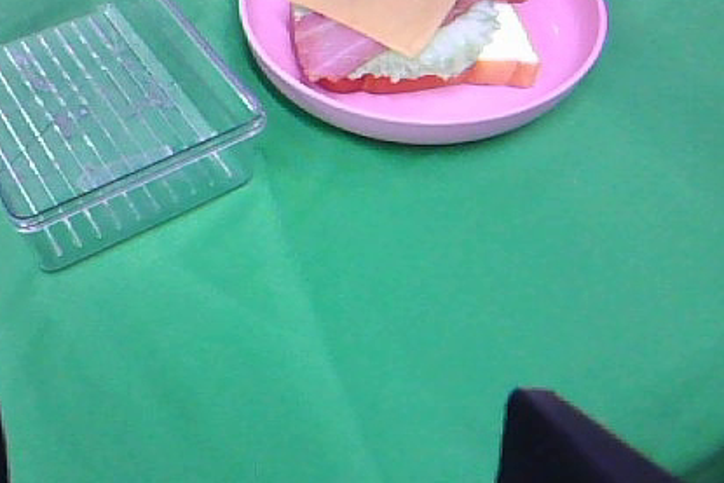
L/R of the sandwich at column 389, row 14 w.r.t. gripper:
Right
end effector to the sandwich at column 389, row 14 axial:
399 mm
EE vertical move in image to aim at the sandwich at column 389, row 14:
Up
